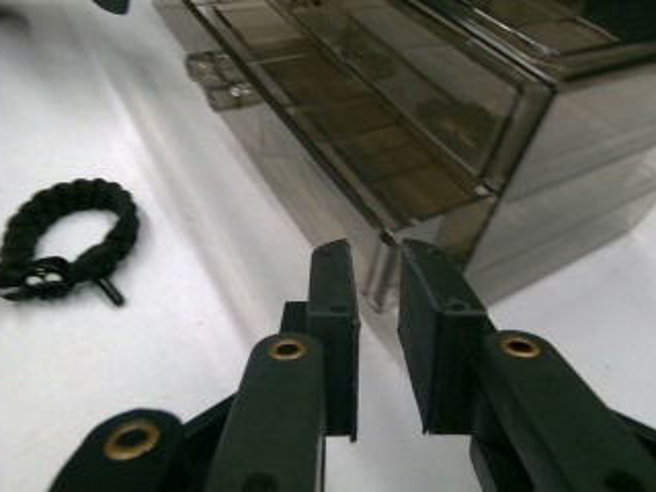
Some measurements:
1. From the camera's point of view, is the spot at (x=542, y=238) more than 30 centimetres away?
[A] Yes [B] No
[B] No
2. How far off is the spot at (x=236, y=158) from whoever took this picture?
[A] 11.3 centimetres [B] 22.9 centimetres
[B] 22.9 centimetres
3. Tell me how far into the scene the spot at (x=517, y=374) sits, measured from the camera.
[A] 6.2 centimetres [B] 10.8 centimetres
[A] 6.2 centimetres
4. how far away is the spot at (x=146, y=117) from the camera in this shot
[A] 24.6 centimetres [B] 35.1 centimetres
[A] 24.6 centimetres
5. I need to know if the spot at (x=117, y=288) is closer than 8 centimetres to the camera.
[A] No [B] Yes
[A] No
